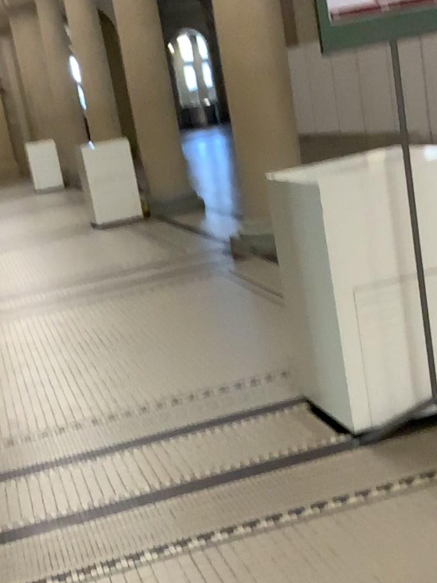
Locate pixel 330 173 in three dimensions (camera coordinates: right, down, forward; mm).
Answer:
(405, -421, 3420)

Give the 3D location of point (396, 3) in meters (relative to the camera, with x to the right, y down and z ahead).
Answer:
(0.58, -0.94, 3.15)

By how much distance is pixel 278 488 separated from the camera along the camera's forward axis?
3235 mm

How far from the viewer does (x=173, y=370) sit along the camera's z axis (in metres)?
4.75

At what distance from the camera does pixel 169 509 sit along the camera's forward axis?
127 inches

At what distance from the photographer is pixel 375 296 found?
3.53 metres

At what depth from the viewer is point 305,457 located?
3.45 metres

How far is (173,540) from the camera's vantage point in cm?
297

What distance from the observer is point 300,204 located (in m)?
3.49

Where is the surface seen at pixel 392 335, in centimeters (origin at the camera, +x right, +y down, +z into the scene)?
(66, 17, 357)

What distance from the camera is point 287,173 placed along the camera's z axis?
347 centimetres

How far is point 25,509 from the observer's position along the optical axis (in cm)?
342
